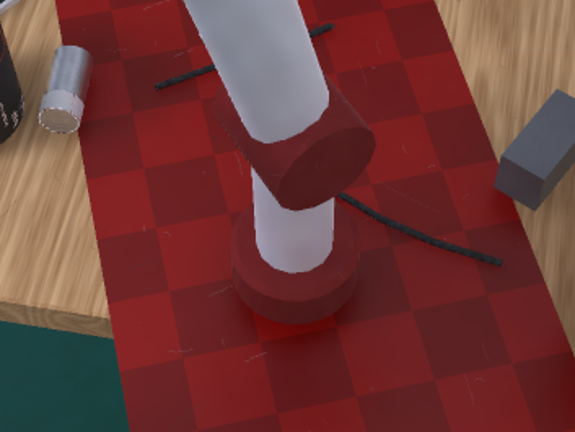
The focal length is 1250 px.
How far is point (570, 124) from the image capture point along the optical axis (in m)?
0.735

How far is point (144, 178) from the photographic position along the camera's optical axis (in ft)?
2.488

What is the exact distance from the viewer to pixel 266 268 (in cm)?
68.4

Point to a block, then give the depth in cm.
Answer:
(546, 149), 72.6 cm

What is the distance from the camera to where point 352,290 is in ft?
2.323

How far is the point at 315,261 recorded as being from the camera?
67.8 cm

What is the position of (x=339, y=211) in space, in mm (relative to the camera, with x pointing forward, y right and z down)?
(703, 29, -3)

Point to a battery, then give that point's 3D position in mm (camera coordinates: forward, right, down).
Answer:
(65,88), at (764, -136, -78)

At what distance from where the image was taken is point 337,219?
700 mm

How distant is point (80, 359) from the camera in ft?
5.545

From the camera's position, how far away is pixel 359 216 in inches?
29.23
